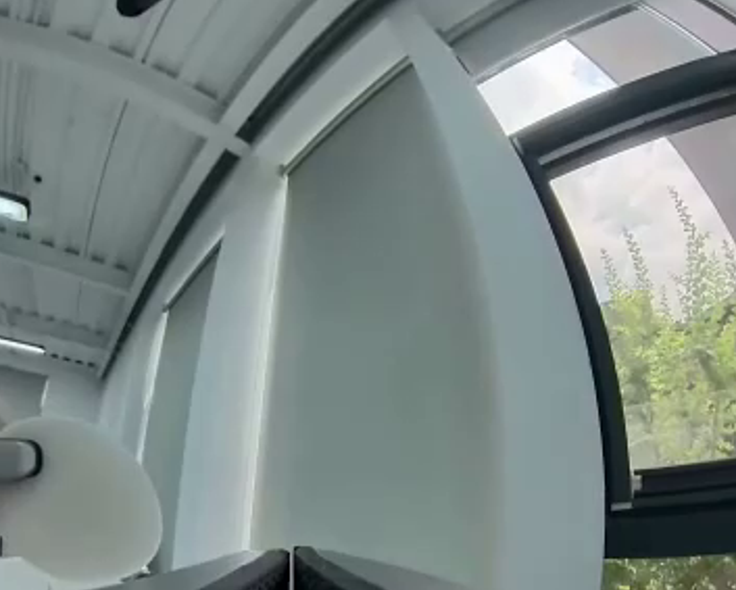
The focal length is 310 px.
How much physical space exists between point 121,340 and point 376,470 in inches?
148.05

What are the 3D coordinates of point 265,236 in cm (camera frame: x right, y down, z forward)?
(-41.8, -26.0, 132.1)

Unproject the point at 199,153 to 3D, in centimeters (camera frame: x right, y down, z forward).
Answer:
(-84.3, -80.8, 155.1)

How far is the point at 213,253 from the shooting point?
6.184 feet

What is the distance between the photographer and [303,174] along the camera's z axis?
1.405 metres

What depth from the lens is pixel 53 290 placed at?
232.2 centimetres

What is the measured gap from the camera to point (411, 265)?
793mm

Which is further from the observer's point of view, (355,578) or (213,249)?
(213,249)

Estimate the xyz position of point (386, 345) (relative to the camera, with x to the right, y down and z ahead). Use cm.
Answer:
(4.5, 11.4, 74.2)

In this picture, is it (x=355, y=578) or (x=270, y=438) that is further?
(x=270, y=438)

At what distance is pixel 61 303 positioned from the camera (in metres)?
2.493

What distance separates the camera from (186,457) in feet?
2.828

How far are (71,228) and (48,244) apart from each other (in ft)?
1.252

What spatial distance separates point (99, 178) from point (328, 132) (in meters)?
1.531

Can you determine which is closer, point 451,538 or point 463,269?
point 451,538

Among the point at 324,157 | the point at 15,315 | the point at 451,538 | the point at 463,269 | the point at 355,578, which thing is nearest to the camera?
the point at 355,578

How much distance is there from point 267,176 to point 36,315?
3.673 metres

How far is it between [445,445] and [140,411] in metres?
2.464

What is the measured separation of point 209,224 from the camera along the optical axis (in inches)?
70.72

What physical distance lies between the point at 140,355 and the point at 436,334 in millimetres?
2625

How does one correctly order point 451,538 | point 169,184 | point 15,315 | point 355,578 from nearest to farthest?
point 355,578 < point 451,538 < point 169,184 < point 15,315

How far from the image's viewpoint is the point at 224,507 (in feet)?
2.470

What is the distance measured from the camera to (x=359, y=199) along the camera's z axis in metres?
1.048
